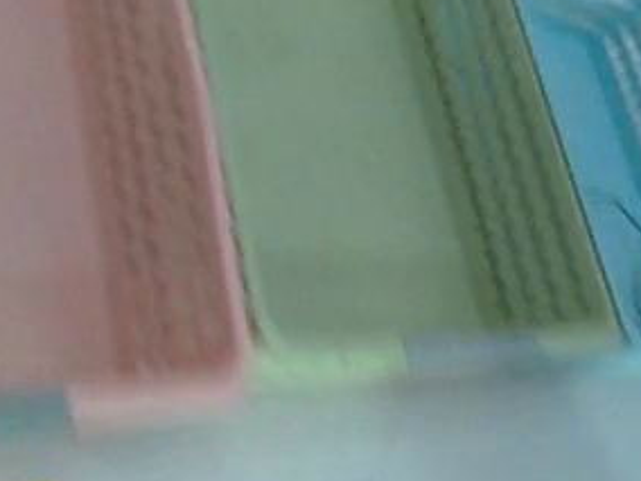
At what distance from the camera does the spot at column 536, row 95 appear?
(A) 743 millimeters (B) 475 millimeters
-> (B)
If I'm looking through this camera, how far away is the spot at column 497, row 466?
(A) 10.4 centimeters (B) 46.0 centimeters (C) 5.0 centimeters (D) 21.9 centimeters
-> (B)
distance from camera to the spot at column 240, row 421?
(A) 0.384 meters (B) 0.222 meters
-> (A)
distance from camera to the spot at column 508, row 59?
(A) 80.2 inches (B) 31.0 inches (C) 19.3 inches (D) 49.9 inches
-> (C)
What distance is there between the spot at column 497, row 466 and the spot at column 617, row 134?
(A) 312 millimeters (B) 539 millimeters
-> (A)
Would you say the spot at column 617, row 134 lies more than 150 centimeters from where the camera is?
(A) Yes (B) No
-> (B)
